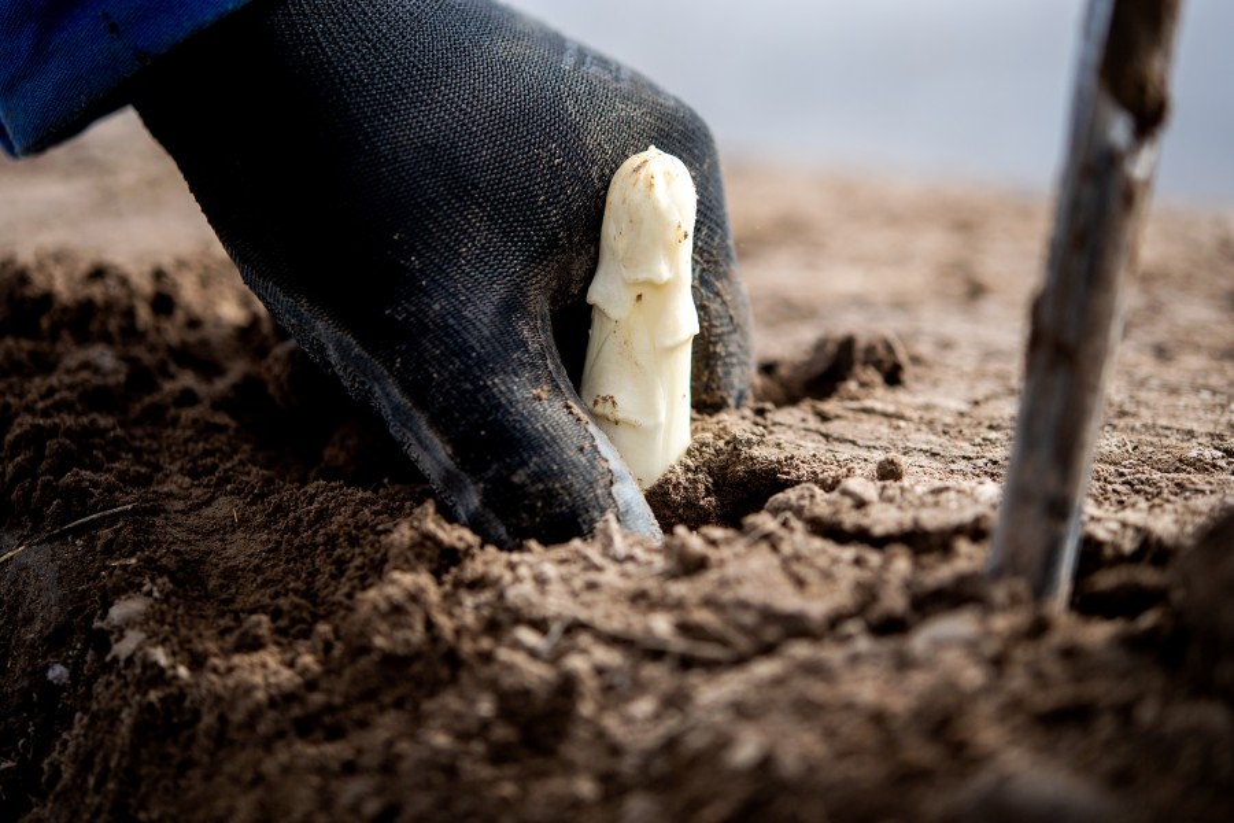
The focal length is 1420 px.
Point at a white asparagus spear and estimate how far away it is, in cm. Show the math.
Position in the image: (643, 316)
Endpoints: (640, 486), (649, 148)
Size in pixels = √((649 - 640)² + (486 - 148)²) = 338 px
Real size ≈ 7.5 cm
Distance from the camera = focal length × real size / size in pixels = 1420 × 7.5 / 338 = 31.5 cm
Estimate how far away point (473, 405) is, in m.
0.294
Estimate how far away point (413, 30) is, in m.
0.310
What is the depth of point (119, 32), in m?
0.290
